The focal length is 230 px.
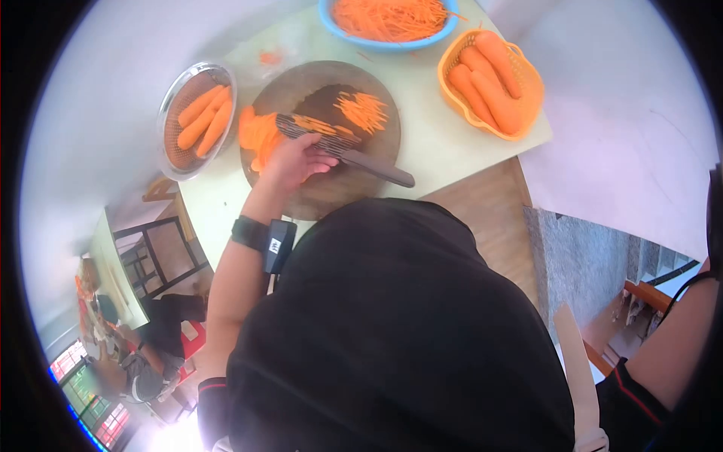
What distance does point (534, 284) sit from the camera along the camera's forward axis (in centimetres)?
129.3

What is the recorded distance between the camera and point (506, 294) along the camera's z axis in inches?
6.89

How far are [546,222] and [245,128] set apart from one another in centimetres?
149.1

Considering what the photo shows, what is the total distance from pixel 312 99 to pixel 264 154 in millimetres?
989

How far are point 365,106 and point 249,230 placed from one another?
310mm

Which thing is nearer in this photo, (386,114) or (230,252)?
(230,252)

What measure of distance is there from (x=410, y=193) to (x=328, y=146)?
203 millimetres

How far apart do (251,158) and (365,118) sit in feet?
0.813

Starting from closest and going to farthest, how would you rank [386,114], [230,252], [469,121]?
[230,252] → [469,121] → [386,114]

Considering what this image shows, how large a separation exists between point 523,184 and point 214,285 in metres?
1.485

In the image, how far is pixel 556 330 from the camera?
4.033 ft

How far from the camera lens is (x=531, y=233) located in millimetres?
1217

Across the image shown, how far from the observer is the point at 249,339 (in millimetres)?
143

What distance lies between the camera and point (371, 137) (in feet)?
1.423

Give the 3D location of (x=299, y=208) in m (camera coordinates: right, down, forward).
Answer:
(-0.147, -0.027, 0.446)

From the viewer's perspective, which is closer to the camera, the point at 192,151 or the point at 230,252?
the point at 230,252

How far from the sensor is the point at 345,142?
382 millimetres

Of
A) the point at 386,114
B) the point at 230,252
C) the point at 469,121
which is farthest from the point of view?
the point at 386,114

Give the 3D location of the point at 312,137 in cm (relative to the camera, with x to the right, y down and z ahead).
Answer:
(-9.3, -12.7, 32.8)

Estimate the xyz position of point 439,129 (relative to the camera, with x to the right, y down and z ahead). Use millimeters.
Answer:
(134, -188, 431)

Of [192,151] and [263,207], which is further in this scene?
[192,151]

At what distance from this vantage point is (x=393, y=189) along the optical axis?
0.467 meters

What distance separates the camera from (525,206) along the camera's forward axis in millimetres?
1201
